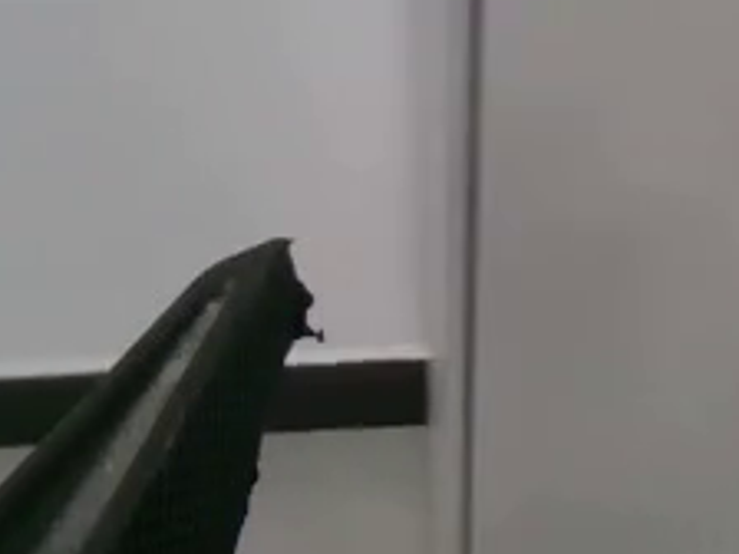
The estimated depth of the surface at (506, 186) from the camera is 470 mm.
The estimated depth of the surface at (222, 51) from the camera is 757 mm.
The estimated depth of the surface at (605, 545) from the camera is 638 mm.
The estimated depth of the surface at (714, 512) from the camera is 628 mm.
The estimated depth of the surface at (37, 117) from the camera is 788 mm.
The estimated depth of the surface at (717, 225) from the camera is 488 mm.
